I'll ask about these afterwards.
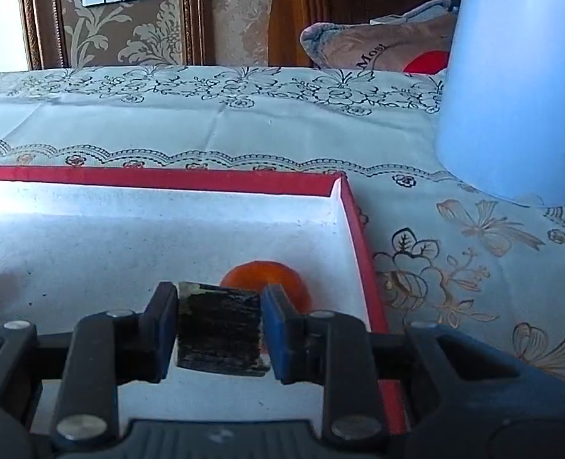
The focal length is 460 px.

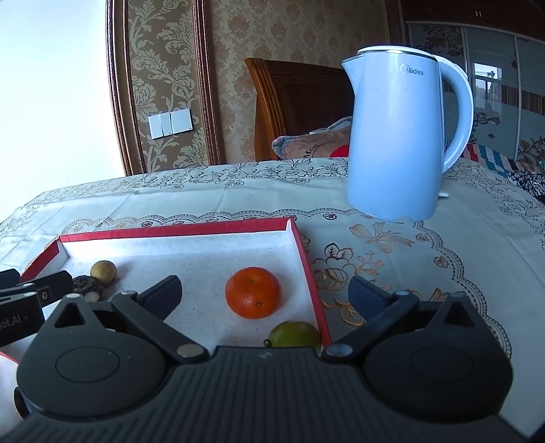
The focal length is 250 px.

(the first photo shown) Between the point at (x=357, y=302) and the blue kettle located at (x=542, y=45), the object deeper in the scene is the blue kettle located at (x=542, y=45).
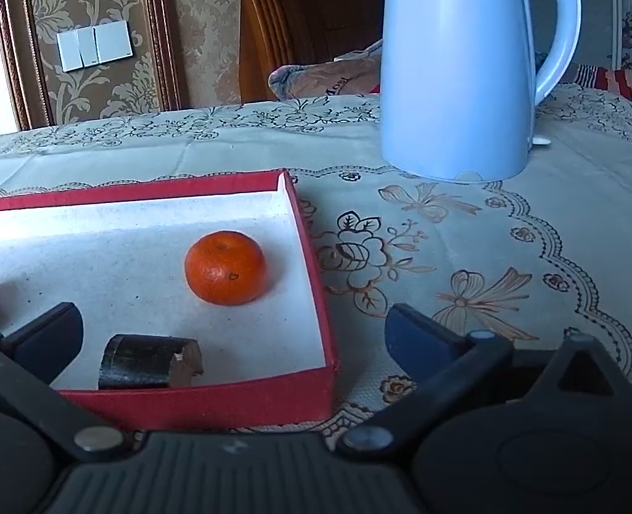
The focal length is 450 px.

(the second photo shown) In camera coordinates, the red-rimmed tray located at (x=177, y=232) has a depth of 27.2 cm.
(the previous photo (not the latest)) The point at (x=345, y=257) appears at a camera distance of 25.7 cm.
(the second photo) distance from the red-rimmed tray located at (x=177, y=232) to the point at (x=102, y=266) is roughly 9.4 cm
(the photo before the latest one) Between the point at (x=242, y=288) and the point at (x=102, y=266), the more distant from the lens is the point at (x=102, y=266).
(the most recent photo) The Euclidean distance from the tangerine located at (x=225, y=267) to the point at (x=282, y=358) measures 5.6 cm.
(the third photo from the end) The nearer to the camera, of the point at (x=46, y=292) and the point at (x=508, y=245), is the point at (x=46, y=292).
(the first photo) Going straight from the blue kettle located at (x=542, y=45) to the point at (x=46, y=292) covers 36.1 cm.
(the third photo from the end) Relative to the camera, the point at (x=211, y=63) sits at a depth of 113.9 cm.
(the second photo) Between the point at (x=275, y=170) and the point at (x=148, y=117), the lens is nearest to the point at (x=275, y=170).
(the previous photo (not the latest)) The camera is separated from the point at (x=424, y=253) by 24.1 cm.
